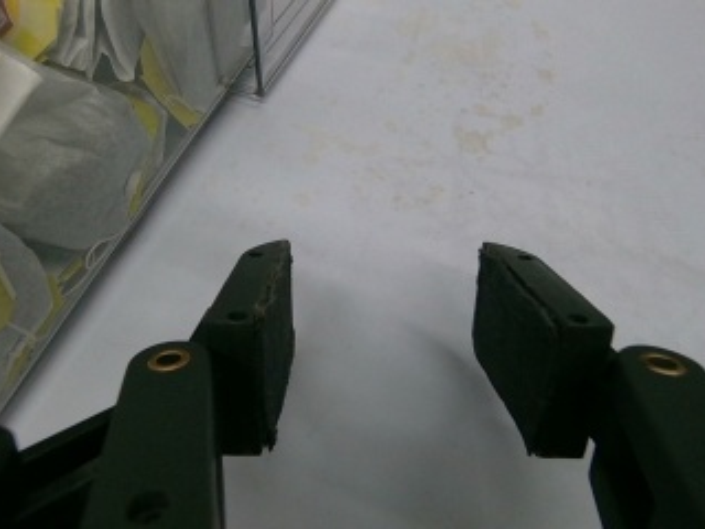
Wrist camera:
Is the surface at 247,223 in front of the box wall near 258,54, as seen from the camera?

yes

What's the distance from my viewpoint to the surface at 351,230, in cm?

around 13.5 cm

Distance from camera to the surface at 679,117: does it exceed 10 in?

no

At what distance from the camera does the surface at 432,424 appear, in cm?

around 10.8 cm

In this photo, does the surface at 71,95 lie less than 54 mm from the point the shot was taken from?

no

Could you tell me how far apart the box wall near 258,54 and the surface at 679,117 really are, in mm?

around 148 mm

